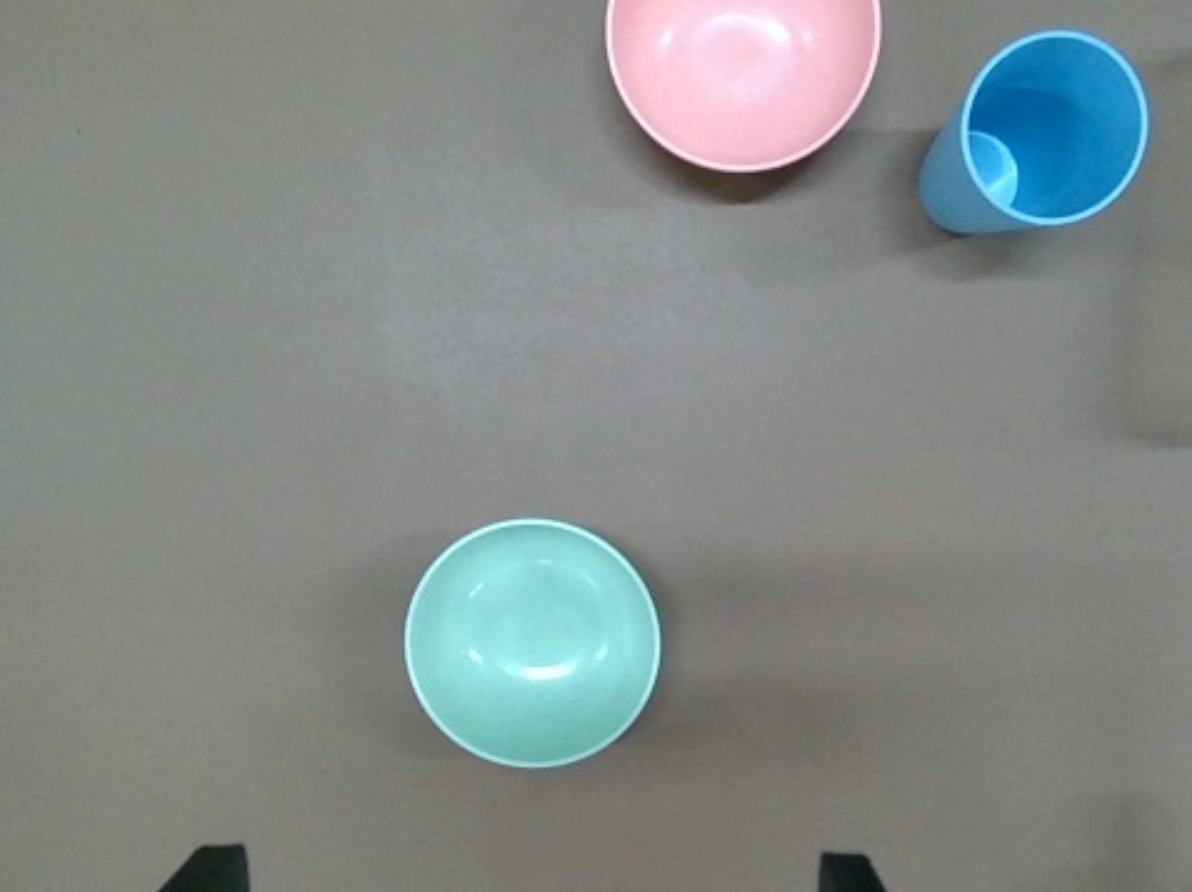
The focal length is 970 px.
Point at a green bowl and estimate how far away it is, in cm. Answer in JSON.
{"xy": [531, 623], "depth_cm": 56.0}
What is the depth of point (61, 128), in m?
0.533
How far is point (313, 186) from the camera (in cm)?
53.7
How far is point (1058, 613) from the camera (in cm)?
56.2
